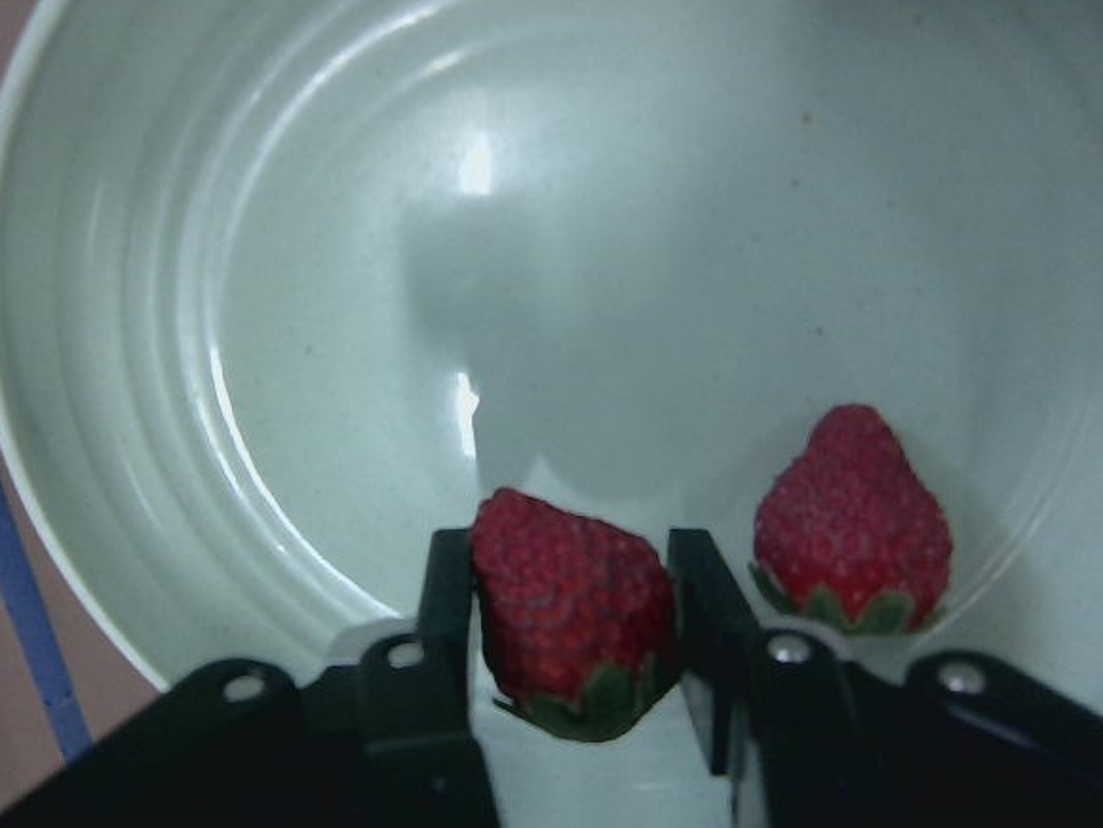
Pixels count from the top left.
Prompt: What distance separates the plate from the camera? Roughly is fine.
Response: Close to 15 centimetres.

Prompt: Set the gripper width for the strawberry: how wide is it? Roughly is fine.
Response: It measures about 3 centimetres.

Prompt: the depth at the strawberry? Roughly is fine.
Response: The depth is 13 centimetres.

